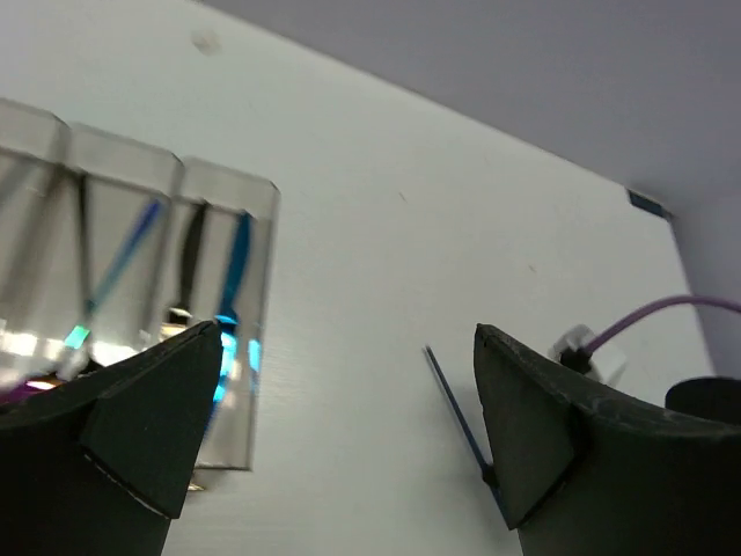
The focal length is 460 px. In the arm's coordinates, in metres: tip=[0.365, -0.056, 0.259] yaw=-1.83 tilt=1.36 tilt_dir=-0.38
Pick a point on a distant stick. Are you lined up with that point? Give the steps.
Distant stick: at (454, 404)
Spot straight below the gripper: (196, 424)
Error right in the picture ~ 0.248 m
Error up in the picture ~ 0.037 m
Picture right, in the arm's axes = (cos(yaw), sin(yaw)) = (cos(-1.83), sin(-1.83)) = (-0.256, -0.967)
Picture up, in the arm's axes = (-sin(yaw), cos(yaw)) = (0.967, -0.256)
Move = error right * picture right + error up * picture up = 0.248 * (-0.256, -0.967) + 0.037 * (0.967, -0.256) = (-0.028, -0.249) m
Goal = tip + move = (0.365, -0.056) + (-0.028, -0.249) = (0.337, -0.305) m
Distance to move = sqrt((-0.028)**2 + (-0.249)**2) = 0.251 m
Lined up (within 0.02 m)? 0.251 >= 0.02, so no
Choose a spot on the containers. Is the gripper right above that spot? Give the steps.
Containers: at (219, 207)
Spot straight below the gripper: (196, 424)
Error right in the picture ~ -0.011 m (as if seen from straight overhead; perspective puts the point's pixel right of the landing spot)
Error up in the picture ~ 0.187 m
Picture right, in the arm's axes = (cos(yaw), sin(yaw)) = (cos(-1.83), sin(-1.83)) = (-0.256, -0.967)
Picture up, in the arm's axes = (-sin(yaw), cos(yaw)) = (0.967, -0.256)
Move = error right * picture right + error up * picture up = -0.011 * (-0.256, -0.967) + 0.187 * (0.967, -0.256) = (0.184, -0.037) m
Goal = tip + move = (0.365, -0.056) + (0.184, -0.037) = (0.549, -0.093) m
Distance to move = sqrt(0.184**2 + (-0.037)**2) = 0.188 m
Lined up (within 0.02 m)? 0.188 >= 0.02, so no
